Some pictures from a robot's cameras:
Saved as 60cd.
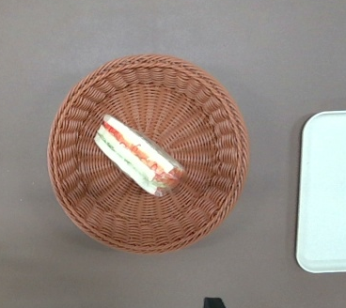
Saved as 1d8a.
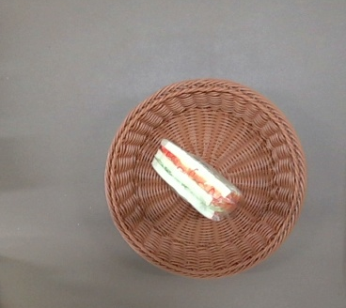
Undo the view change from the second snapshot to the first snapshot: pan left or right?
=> left
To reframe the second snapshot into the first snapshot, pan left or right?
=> right
